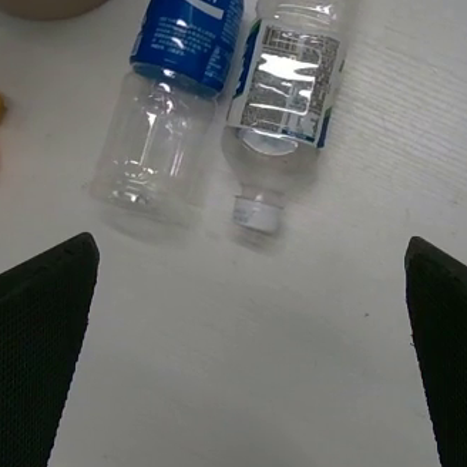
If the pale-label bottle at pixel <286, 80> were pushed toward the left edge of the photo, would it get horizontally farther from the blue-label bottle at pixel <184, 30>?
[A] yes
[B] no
B
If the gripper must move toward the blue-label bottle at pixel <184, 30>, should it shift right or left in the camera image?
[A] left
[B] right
A
